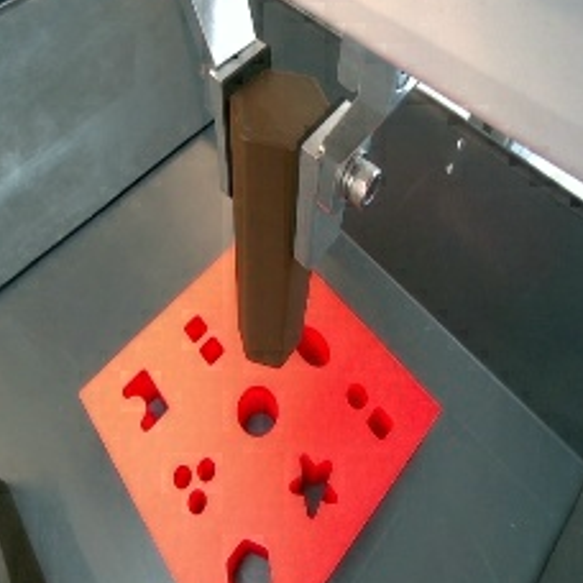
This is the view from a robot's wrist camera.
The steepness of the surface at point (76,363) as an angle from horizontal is 0°.
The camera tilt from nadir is 34°.
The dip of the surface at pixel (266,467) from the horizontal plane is 1°.
